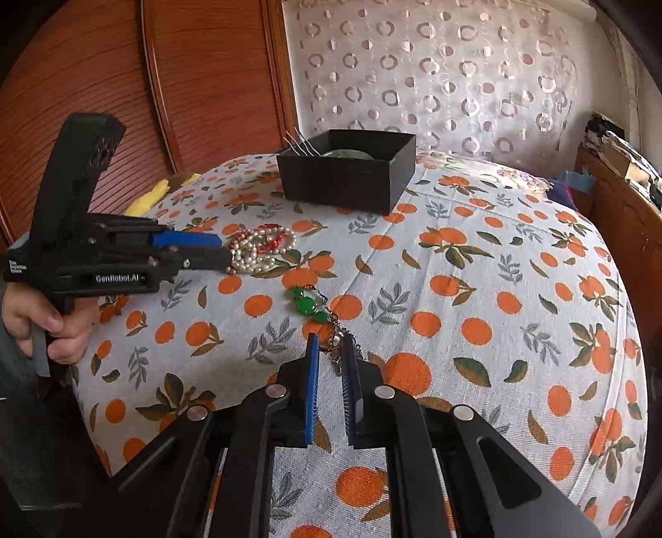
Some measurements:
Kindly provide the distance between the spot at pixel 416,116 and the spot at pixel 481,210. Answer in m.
About 1.93 m apart.
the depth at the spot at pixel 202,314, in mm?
Its depth is about 172 mm.
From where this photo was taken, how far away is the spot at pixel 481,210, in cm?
24 cm from the camera.
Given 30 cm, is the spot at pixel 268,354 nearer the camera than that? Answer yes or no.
Yes.
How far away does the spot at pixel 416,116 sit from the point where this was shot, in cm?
It's about 164 cm away.
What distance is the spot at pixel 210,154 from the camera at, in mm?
About 905 mm.
